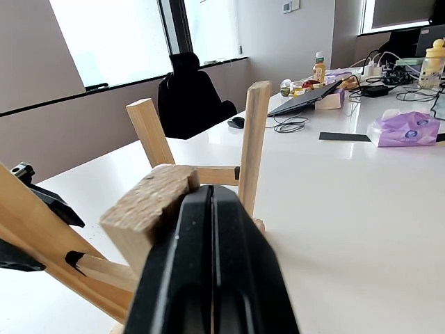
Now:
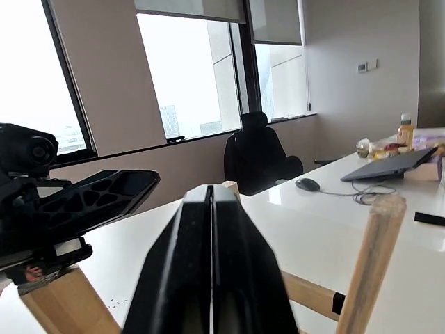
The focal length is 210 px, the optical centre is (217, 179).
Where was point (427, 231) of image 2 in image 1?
[327, 145]
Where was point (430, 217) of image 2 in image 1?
[331, 134]
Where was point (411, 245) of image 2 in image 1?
[315, 156]
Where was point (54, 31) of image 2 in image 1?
out of view
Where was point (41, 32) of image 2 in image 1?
out of view
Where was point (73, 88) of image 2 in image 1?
out of view
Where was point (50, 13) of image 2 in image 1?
out of view
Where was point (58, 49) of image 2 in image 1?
out of view
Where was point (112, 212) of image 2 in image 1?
moved
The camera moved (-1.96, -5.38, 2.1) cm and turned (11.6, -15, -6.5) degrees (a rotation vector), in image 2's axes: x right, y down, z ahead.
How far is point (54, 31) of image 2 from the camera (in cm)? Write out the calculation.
Same point in image 1: out of view, so can't triangulate
Depth by eye ≈ 118.2 cm
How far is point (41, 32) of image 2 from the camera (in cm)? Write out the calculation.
Same point in image 1: out of view, so can't triangulate
Depth by eye ≈ 116.6 cm
